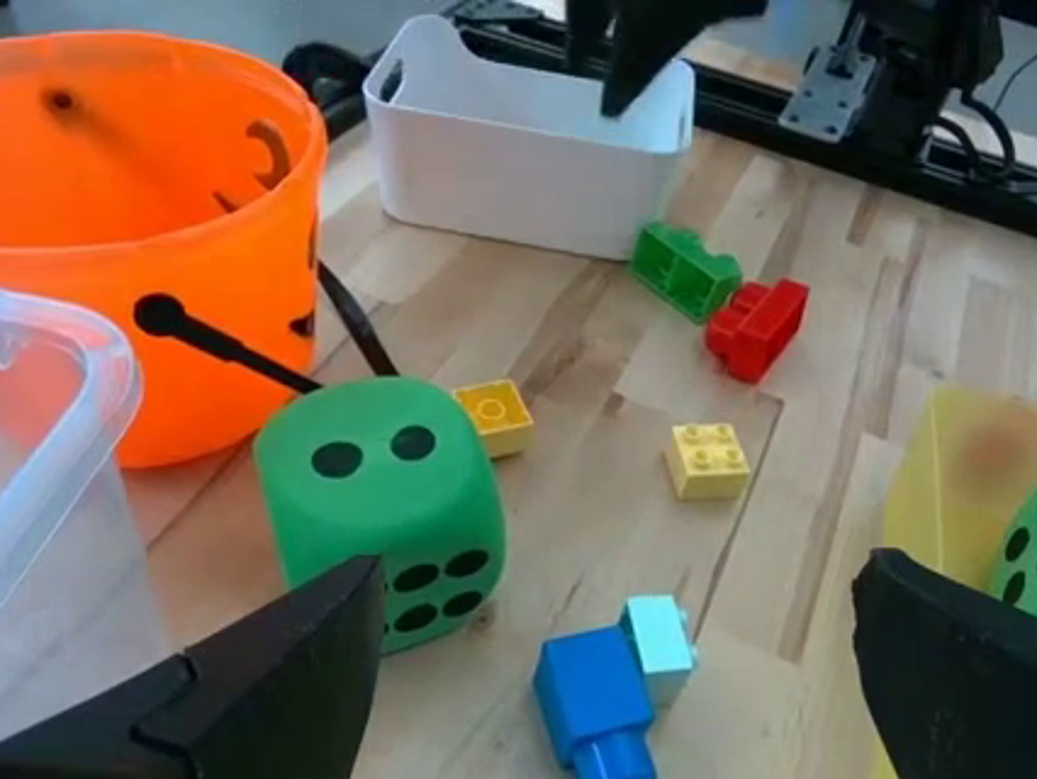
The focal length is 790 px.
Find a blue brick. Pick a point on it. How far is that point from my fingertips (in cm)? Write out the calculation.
Where the fingertips would meet: pixel (615, 584), depth ≈ 11.0 cm
Blue brick: pixel (592, 692), depth ≈ 28.2 cm
Ahead = object depth - fingertip depth = 28.2 - 11.0 = 17.2 cm
Right of the fingertips ≈ 0.8 cm
Down from the fingertips ≈ 6.9 cm
Straight-line distance = √(ahead² + right² + down²) = √(17.2² + 0.8² + 6.9²) = 18.5 cm
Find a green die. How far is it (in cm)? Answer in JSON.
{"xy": [371, 458], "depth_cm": 27.8}
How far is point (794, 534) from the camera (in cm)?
37.9
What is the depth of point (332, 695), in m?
0.086
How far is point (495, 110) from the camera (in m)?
0.578
